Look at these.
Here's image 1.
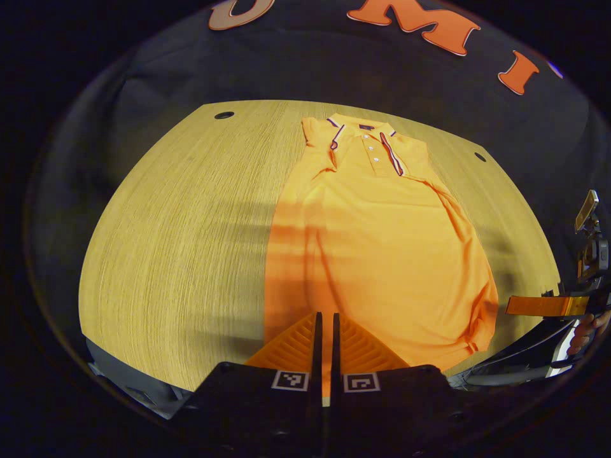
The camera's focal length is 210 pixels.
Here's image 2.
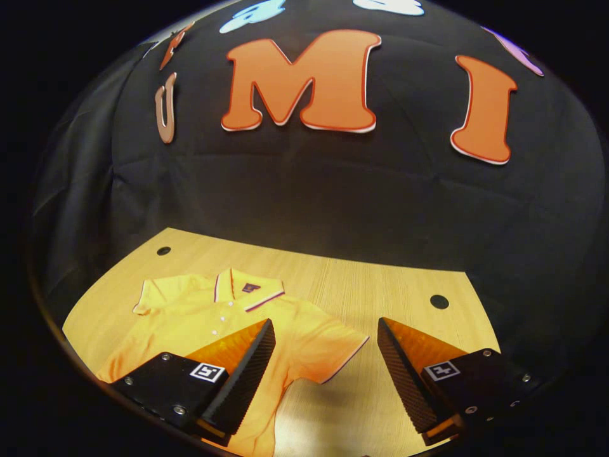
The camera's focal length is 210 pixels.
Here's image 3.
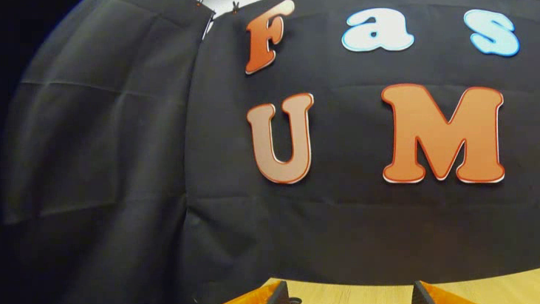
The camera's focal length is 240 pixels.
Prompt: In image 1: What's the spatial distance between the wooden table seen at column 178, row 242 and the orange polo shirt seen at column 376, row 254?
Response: I'd say 26.4 centimetres.

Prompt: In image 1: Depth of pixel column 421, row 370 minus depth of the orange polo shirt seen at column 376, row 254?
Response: About -18.7 centimetres.

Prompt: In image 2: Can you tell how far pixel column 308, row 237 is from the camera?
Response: Close to 53.1 centimetres.

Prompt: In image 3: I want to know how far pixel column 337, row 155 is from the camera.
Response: Around 66.0 centimetres.

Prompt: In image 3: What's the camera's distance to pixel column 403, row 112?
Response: Its depth is about 57.0 centimetres.

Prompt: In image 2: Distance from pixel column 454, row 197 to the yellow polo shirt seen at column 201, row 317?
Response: Roughly 58.6 centimetres.

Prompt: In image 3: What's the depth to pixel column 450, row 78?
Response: Estimated at 51.2 centimetres.

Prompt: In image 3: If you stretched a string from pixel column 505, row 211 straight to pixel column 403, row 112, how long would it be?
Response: Looks like 46.8 centimetres.

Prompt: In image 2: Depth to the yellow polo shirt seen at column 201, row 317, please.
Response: Maybe 31.8 centimetres.

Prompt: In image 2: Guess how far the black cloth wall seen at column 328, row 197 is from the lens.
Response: Close to 44.5 centimetres.

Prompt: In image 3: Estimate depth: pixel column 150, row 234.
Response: Roughly 74.0 centimetres from the viewpoint.

